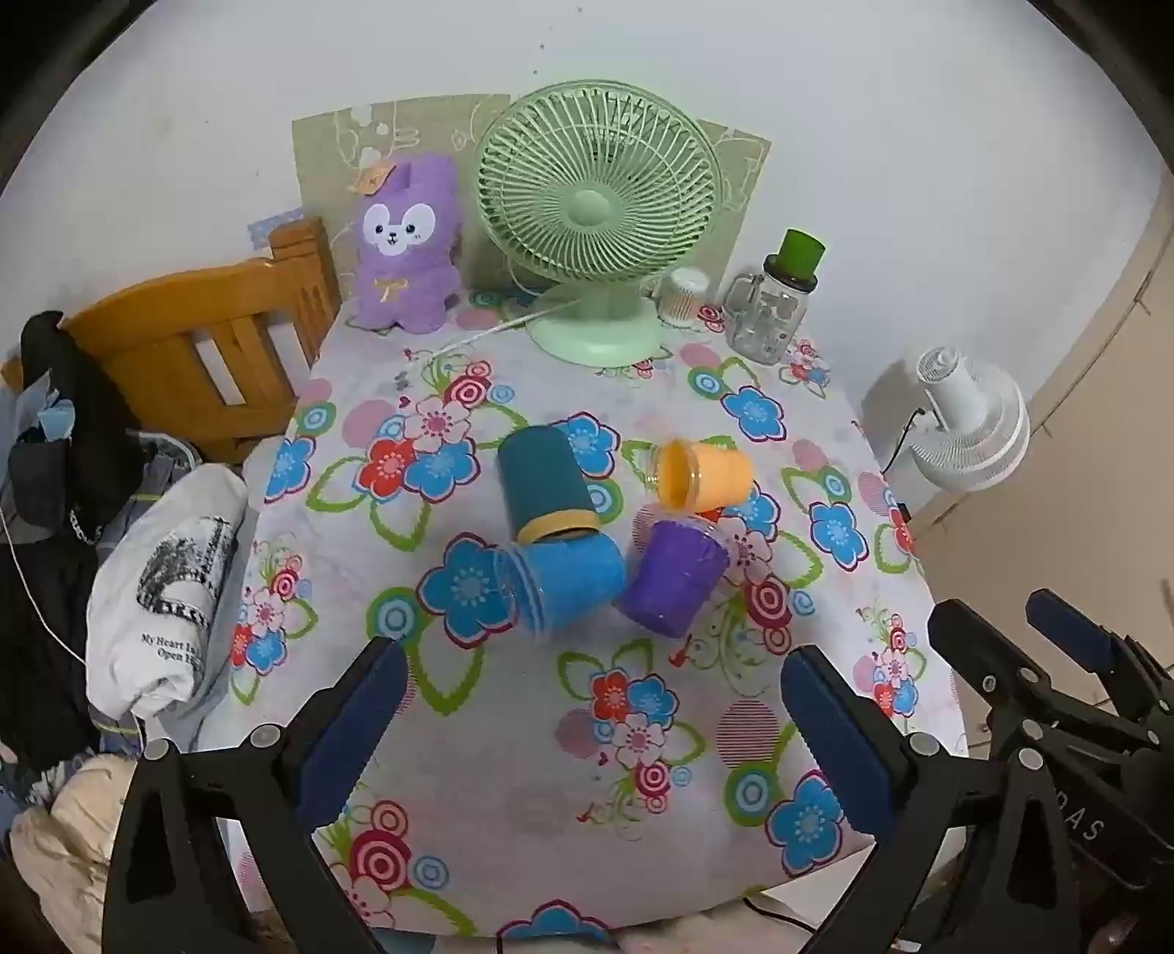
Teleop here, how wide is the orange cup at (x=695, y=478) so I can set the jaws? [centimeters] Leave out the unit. 6.0
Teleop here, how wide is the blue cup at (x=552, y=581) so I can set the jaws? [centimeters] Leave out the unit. 6.0
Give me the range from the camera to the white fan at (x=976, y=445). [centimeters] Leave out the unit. 59.7
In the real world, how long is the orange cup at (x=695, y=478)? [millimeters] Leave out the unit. 97
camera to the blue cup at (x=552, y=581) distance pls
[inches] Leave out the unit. 11.6
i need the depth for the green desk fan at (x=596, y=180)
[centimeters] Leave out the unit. 28.2
